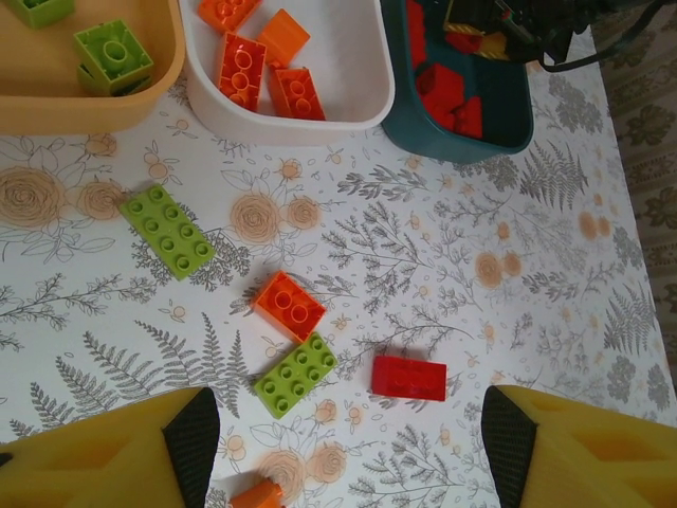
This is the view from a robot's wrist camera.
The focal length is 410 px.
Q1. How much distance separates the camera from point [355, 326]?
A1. 13.8 in

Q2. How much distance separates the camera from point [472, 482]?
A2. 15.0 in

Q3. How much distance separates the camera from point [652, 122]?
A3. 26.1 in

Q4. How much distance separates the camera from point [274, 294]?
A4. 11.8 in

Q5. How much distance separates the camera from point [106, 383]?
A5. 10.1 in

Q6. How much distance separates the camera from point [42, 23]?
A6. 10.6 in

